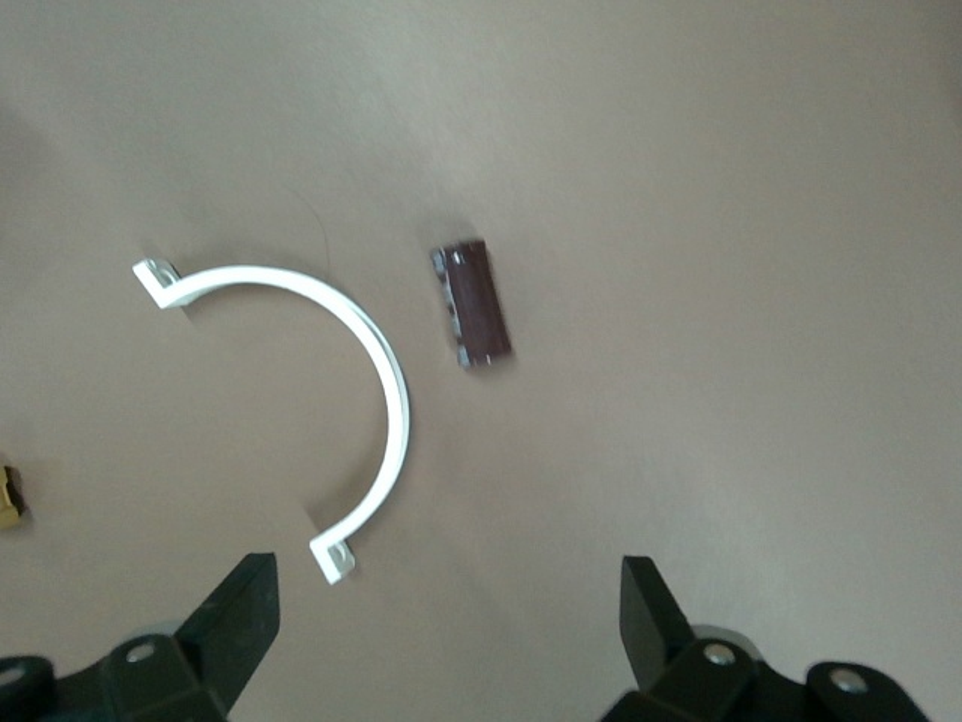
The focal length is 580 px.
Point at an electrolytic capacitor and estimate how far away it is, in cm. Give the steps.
Position in the image: (474, 301)
Endpoints: (456, 242), (487, 364)
Size in the image = √((487 − 456)² + (364 − 242)²) = 126 px
Actual size ≈ 6.4 cm
Depth = focal length × actual size / size in the image = 580 × 6.4 / 126 = 29.5 cm
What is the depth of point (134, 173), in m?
0.32
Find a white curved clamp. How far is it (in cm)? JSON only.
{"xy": [397, 406], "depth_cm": 30.5}
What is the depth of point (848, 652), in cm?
34.0
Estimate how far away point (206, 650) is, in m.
0.12
